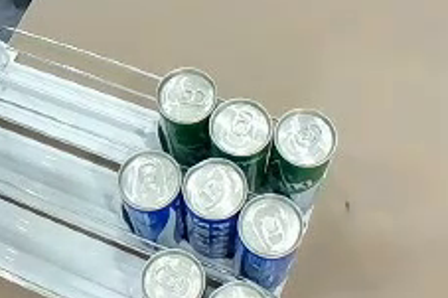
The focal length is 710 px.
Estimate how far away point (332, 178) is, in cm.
69.8
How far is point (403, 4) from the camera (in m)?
0.76
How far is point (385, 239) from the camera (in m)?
0.67
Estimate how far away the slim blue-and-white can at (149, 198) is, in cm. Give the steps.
Real size ≈ 4.7 cm
Opposite edges: (122, 200), (181, 197)
Size in the image = √((181 − 122)² + (200 − 197)²) = 59 px
Distance from the camera = focal length × real size / size in the image = 710 × 4.7 / 59 = 56.6 cm
